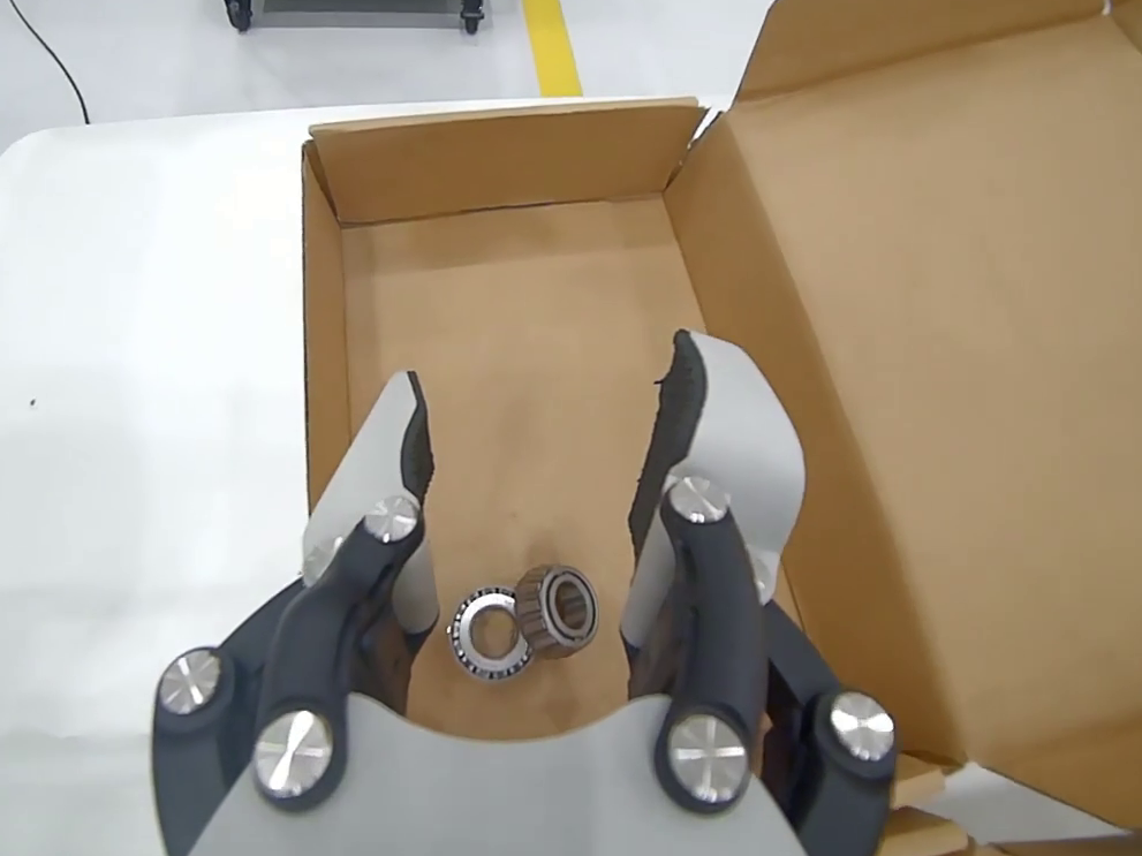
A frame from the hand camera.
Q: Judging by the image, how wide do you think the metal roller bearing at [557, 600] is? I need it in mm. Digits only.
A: 32
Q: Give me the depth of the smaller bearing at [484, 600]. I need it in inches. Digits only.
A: 9.2
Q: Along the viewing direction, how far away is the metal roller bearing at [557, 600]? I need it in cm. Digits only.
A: 22.5
